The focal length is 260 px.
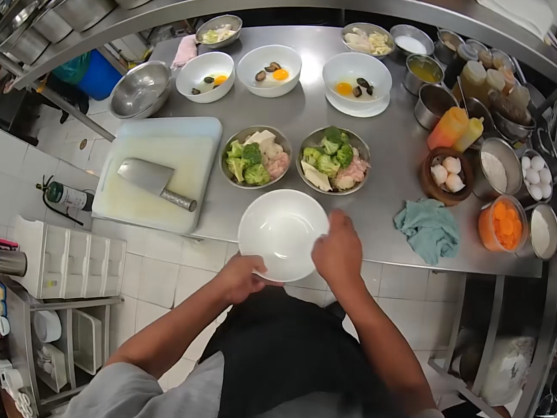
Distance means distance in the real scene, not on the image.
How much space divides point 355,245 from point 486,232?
0.39 m

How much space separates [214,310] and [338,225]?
274 mm

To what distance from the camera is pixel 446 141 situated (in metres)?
0.54

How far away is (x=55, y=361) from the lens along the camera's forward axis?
82.4 cm

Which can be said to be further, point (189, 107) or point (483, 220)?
point (189, 107)

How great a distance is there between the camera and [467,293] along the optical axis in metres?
0.99

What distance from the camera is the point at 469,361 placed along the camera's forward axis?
100.8 centimetres

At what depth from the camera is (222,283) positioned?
0.45 meters

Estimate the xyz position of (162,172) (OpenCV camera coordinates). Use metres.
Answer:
(-0.320, -0.103, 0.670)

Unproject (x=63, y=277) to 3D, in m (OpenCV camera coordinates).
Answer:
(-1.122, 0.346, 0.992)

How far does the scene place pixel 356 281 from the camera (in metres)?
0.43

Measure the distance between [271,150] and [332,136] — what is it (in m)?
0.15

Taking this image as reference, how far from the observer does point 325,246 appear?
1.494 ft

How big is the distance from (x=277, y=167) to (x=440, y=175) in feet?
1.32

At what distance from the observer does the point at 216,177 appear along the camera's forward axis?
694 mm

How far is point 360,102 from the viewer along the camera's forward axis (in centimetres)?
64.1

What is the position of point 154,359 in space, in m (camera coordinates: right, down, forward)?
(-0.188, 0.229, 0.320)

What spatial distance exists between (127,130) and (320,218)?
2.211ft

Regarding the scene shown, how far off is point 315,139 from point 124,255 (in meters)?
1.50
